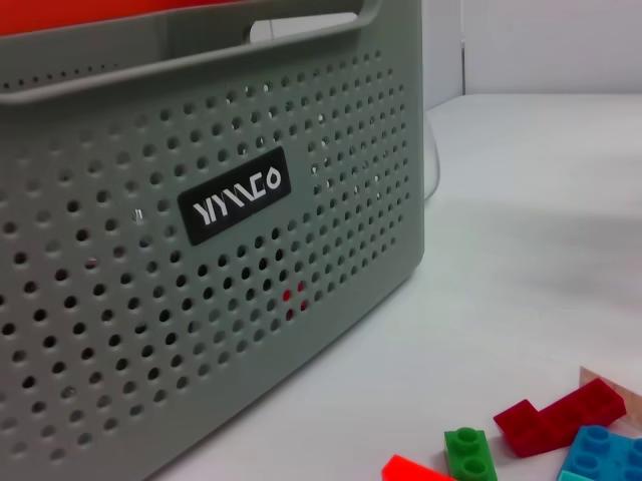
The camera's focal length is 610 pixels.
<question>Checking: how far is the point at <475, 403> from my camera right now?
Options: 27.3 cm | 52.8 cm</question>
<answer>27.3 cm</answer>
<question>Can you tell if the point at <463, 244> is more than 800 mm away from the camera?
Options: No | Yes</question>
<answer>No</answer>
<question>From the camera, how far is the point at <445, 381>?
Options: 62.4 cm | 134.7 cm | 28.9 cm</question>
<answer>28.9 cm</answer>
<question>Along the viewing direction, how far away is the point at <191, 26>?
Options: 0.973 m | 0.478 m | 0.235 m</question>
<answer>0.478 m</answer>
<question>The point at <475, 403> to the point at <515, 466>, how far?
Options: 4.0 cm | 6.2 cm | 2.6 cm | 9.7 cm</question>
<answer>4.0 cm</answer>
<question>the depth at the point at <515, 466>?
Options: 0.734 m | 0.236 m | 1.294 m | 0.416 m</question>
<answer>0.236 m</answer>
